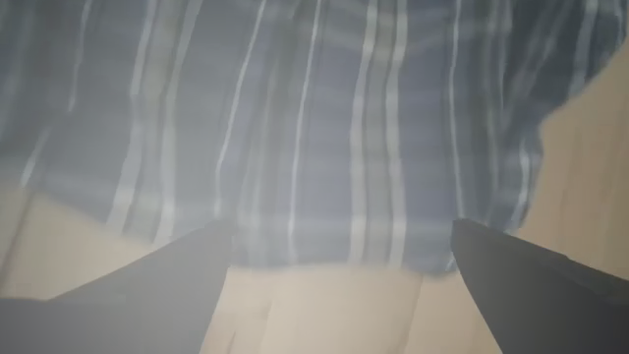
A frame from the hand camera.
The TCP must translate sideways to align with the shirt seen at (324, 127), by 0.2 in left.
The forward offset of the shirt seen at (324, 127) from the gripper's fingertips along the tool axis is 3.8 in.
